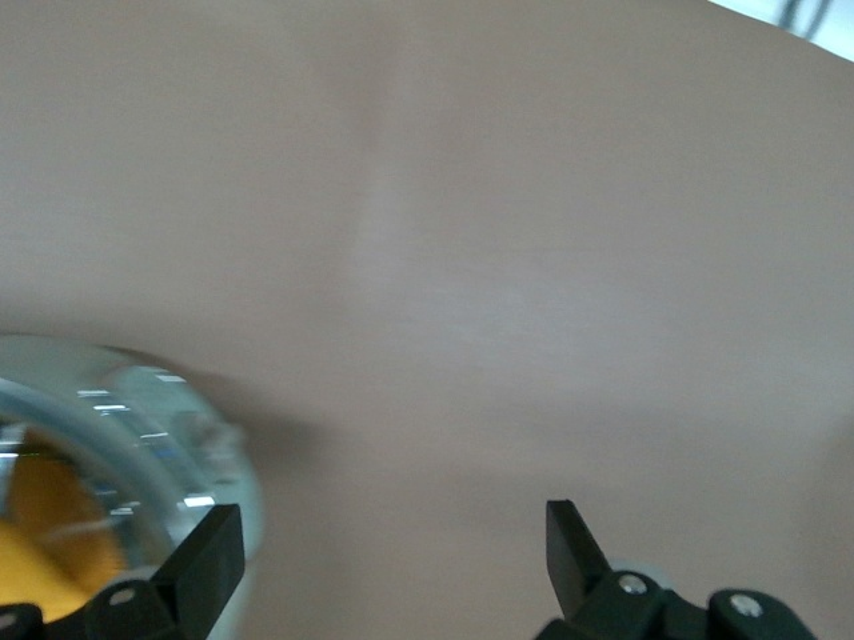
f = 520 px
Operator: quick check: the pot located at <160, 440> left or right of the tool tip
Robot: That's left.
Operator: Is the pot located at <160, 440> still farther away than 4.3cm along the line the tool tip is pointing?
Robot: yes
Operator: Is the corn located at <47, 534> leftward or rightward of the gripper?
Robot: Left, no doubt.
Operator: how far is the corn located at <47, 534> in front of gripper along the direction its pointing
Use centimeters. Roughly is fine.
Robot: I'd say 6cm.
